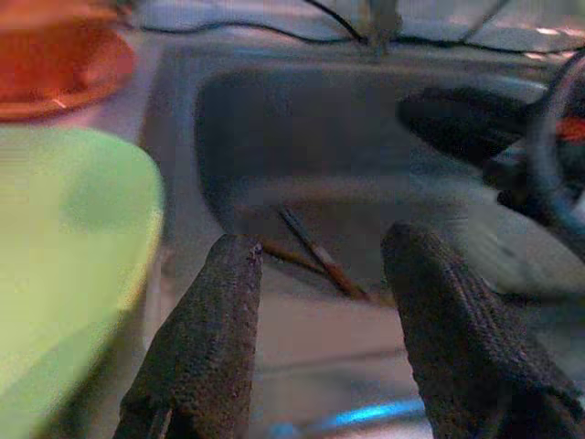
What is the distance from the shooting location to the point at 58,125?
0.243 meters

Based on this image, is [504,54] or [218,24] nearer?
[218,24]

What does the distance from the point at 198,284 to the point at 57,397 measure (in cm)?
6.3

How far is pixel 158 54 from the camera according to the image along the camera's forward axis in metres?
0.378

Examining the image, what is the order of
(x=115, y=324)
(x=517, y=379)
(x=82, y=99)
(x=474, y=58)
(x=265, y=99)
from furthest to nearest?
1. (x=474, y=58)
2. (x=265, y=99)
3. (x=82, y=99)
4. (x=115, y=324)
5. (x=517, y=379)

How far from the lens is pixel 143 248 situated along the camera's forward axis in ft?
0.473

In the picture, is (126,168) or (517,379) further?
(126,168)

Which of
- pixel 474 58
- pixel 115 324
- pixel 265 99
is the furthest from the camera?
pixel 474 58

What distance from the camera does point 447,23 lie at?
0.516 metres

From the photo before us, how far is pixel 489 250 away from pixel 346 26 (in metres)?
0.347

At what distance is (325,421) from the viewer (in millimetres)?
115

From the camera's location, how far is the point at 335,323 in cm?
14.4

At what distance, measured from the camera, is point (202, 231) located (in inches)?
7.02

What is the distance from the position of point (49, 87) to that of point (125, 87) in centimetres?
6.9

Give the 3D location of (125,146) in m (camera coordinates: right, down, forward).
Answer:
(-0.089, -0.041, 0.192)

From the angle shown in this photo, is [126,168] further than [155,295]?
Yes

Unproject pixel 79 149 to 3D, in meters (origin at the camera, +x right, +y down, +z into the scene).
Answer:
(-0.114, -0.039, 0.193)

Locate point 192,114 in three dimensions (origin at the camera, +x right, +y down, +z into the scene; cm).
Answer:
(-8.0, -8.6, 28.8)

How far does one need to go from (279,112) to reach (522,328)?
39.9 cm

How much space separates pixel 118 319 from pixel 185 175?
0.114m

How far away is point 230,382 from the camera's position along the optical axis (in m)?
0.064

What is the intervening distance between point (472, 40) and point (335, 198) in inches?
12.18

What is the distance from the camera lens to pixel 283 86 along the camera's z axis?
41.7cm
